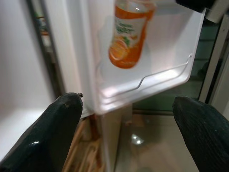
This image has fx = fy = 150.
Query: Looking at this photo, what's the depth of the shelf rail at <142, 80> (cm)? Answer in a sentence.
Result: Its depth is about 37.0 centimeters.
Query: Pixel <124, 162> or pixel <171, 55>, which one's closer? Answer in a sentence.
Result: Pixel <171, 55> is nearer the lens.
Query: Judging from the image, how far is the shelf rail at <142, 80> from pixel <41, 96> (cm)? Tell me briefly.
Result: 24.4 centimeters or so.
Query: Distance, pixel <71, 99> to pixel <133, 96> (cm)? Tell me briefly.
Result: Roughly 27.2 centimeters in a straight line.
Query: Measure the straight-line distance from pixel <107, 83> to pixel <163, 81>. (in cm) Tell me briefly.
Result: Close to 15.8 centimeters.
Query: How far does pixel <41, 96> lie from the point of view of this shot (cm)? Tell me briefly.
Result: About 32.9 centimeters.
